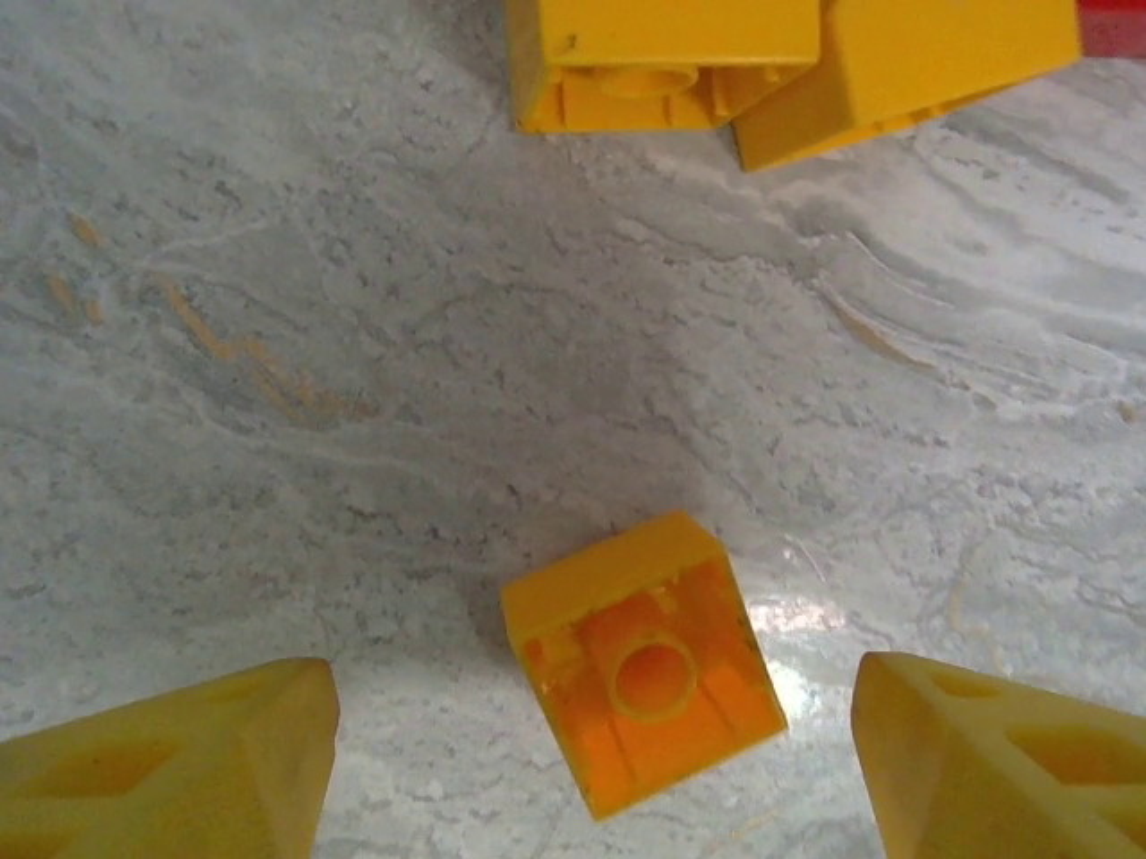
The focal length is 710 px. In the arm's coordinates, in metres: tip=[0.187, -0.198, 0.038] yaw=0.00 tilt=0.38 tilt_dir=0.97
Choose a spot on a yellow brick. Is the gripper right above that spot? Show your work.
Yellow brick: at (641, 684)
Where the gripper would land: (584, 679)
Gap right in the image ≈ 0.009 m
Gap up in the image ≈ -0.003 m
Image right, in the arm's axes = (cos(yaw), sin(yaw)) = (cos(0.00), sin(0.00)) = (1.000, 0.000)
Image up, in the arm's axes = (-sin(yaw), cos(yaw)) = (0.000, 1.000)
Move = gap right * image right + gap up * image up = 0.009 * (1.000, 0.000) + (-0.003) * (0.000, 1.000) = (0.009, -0.003) m
Target = tip + move = (0.187, -0.198) + (0.009, -0.003) = (0.196, -0.201) m
Distance to move = sqrt(0.009^2 + (-0.003)^2) = 0.009 m
Lined up (within 0.02 m)? 0.009 < 0.02, so yes
